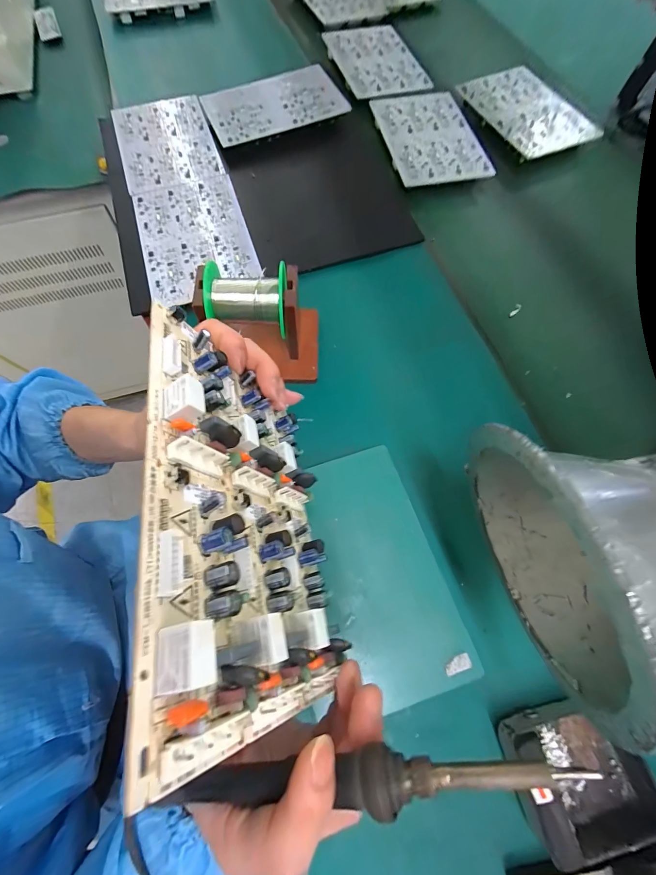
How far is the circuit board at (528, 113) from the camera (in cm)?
51.2
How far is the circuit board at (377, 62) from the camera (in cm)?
56.1
